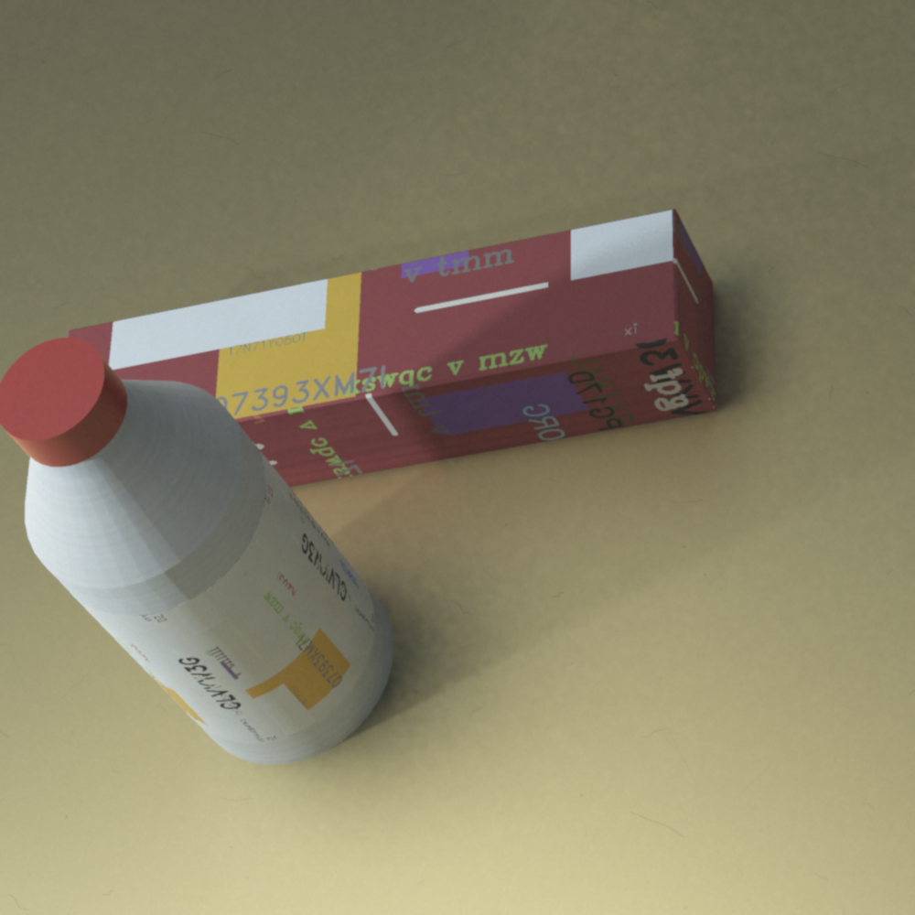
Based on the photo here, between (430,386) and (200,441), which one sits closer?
(200,441)

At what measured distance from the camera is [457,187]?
3.023 feet

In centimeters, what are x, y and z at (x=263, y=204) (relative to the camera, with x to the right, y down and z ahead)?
(-6.2, -8.1, 94.6)

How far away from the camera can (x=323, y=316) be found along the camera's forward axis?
2.824 feet

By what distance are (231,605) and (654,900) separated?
0.14 metres

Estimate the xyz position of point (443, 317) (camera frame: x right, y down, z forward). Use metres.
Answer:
(-0.004, -0.040, 0.845)

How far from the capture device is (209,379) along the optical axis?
2.834 feet

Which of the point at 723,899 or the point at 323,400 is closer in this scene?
the point at 723,899

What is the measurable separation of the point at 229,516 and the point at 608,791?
13.1 centimetres

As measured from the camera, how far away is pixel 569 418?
2.780 ft

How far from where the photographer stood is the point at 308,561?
79.0 centimetres

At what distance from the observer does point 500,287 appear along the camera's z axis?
84.3cm

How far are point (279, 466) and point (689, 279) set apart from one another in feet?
0.44

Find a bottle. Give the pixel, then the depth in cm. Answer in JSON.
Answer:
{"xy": [195, 554], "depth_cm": 74.8}

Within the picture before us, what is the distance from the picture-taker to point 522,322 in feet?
2.73

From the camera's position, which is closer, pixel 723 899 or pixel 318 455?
pixel 723 899

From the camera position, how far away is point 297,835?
0.82 metres

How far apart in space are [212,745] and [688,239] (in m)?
0.20
